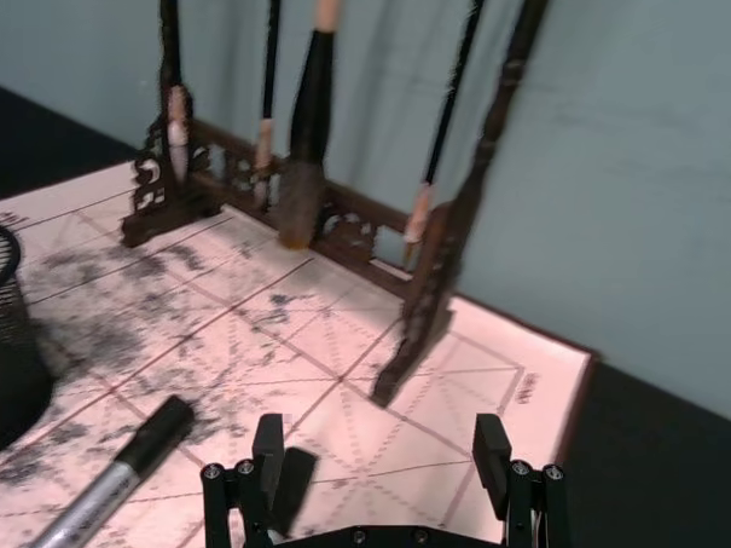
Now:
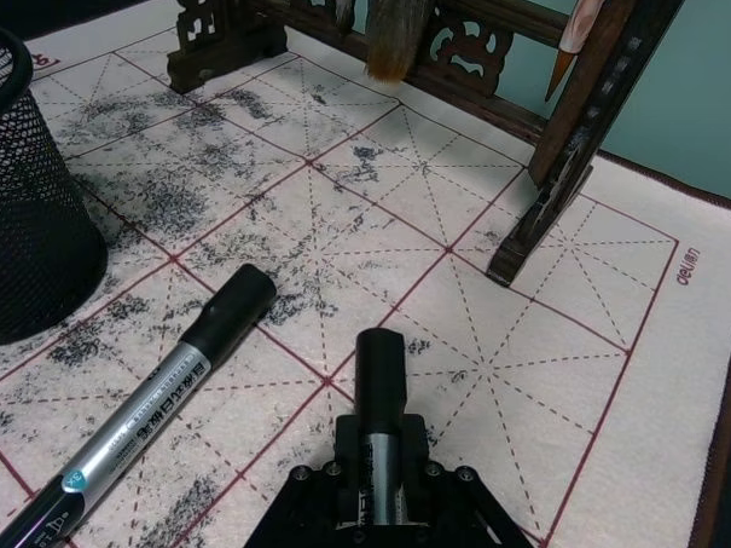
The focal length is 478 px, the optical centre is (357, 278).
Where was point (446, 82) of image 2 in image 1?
[337, 252]
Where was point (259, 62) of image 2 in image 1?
[198, 221]
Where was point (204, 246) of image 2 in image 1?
[139, 379]
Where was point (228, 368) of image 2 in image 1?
[151, 482]
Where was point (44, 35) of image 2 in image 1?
[15, 196]
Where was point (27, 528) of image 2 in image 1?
out of view
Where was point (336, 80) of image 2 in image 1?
[260, 238]
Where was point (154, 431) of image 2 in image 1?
[82, 539]
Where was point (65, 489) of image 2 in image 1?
out of view
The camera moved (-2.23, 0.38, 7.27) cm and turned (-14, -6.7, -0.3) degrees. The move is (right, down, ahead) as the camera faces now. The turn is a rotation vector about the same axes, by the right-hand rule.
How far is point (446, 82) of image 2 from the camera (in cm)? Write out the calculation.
Same point in image 1: (337, 252)
Lens distortion: small
With the camera's turn undone = (337, 252) rotated by (14, 6.7, 0.3) degrees = (394, 131)
Disparity in x = 394 − 446 = -52 px
Pixels from centre = 394 − 357 = 37 px
Depth = (focal length × move right − pixels from centre × move ahead) / disparity = (478 × (-2.23) − 37 × 7.27) / (-52) = (-1065.94 − 268.99) / (-52) = -1334.93 / (-52) = 25.7 cm
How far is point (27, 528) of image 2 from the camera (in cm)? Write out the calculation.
Same point in image 1: out of view, so can't triangulate
Depth ≈ 14.5 cm
